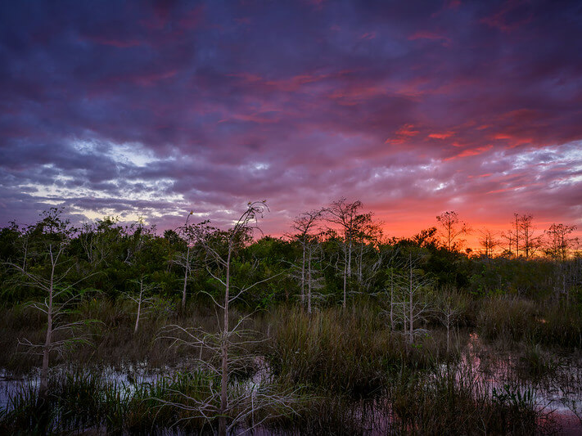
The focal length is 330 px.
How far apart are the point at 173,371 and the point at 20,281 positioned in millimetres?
7024

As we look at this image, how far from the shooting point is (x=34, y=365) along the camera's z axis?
255 inches

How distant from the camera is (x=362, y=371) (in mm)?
6052

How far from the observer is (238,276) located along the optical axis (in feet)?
41.4

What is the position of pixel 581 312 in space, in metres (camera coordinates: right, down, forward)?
(9.02, 2.96, 10.08)

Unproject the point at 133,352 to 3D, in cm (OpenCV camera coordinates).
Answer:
(-335, 288, 723)

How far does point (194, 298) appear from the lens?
38.7 ft

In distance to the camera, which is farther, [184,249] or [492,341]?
[184,249]

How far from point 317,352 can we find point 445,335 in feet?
16.7

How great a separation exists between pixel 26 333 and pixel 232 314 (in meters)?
4.84

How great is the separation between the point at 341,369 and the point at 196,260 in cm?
821

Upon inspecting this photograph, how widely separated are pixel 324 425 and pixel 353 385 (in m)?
1.49

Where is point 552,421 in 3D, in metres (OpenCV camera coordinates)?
(3.66, 2.85, 4.55)

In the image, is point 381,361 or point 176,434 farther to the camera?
point 381,361

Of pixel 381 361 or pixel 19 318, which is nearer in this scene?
pixel 381 361

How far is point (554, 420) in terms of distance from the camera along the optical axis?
4.58 metres

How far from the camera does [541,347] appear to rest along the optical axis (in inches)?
328

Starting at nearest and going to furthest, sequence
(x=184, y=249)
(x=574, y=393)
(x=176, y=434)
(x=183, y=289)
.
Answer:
(x=176, y=434) → (x=574, y=393) → (x=183, y=289) → (x=184, y=249)

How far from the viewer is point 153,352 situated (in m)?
7.35

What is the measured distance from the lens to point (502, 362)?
23.5 ft

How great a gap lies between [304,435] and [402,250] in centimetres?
1081

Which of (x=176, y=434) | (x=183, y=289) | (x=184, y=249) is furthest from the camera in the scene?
(x=184, y=249)

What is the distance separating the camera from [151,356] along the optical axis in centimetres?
715
